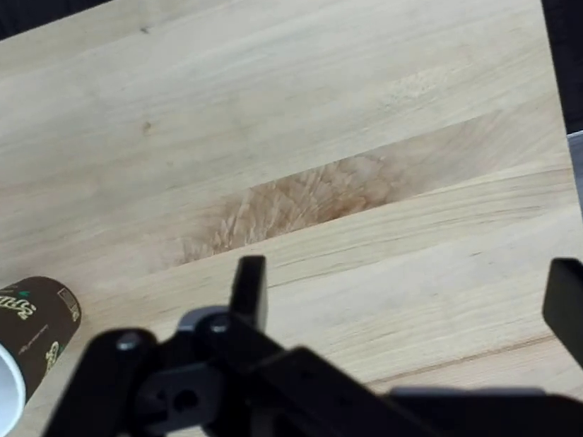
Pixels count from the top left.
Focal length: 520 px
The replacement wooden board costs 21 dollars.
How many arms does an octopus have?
An octopus has eight arms.
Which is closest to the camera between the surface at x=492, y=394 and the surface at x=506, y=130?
The surface at x=492, y=394
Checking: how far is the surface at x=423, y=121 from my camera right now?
36.9 cm
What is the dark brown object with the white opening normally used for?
Holding drinks
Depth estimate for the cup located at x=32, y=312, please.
36.6 cm
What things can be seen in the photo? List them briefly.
Paper cup, wooden surface, black gripper
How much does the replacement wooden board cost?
The replacement wooden board costs 21 dollars.
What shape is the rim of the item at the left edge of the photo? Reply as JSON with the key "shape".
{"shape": "round"}
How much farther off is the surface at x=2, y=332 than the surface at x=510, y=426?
24.2 cm
